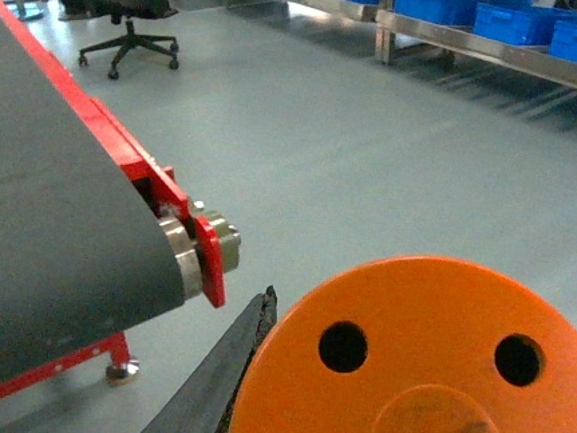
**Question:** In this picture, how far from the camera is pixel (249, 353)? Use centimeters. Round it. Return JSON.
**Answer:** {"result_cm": 8}

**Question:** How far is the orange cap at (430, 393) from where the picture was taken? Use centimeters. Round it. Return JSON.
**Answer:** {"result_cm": 6}

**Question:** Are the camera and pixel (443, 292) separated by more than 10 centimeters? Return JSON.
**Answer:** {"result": false}

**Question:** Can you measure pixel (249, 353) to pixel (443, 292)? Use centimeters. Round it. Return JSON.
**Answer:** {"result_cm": 3}

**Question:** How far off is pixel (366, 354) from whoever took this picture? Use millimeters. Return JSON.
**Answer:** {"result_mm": 66}

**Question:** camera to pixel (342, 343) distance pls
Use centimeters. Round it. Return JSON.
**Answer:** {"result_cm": 7}

